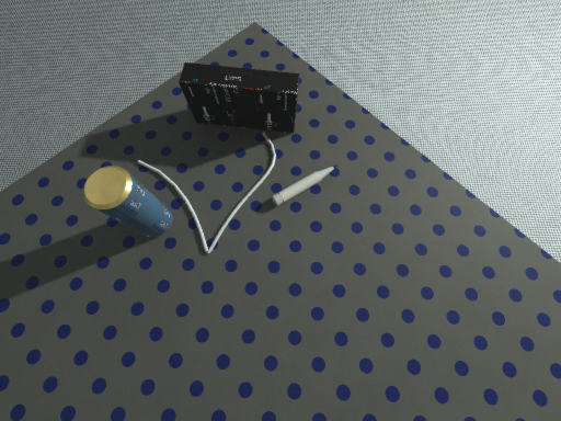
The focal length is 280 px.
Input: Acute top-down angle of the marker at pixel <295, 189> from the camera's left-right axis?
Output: 32 degrees
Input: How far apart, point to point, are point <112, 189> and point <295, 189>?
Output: 24.3 centimeters
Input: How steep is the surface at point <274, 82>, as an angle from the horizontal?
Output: 0 degrees
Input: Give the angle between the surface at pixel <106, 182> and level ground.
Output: 0 degrees
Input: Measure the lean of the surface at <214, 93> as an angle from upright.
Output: 0 degrees
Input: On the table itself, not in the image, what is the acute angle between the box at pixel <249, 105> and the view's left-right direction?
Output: 7 degrees
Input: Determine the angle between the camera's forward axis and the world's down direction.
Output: 19 degrees
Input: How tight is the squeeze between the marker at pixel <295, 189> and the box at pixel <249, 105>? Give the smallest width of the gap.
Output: 8.6 centimeters
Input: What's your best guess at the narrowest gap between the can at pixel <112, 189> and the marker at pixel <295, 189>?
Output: 15.6 centimeters
